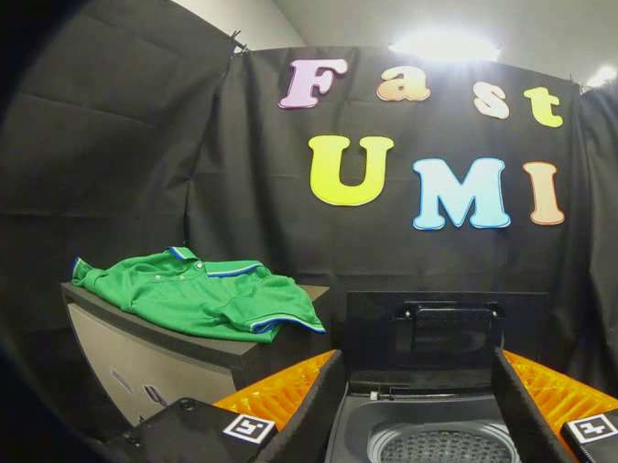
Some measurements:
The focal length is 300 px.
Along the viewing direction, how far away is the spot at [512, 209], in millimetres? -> 915
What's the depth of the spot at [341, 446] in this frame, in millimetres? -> 331
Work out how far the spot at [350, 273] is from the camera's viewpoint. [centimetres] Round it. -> 106
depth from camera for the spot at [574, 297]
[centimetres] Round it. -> 81
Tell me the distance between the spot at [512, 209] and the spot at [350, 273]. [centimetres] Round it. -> 66
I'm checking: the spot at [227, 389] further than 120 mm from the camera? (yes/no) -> yes
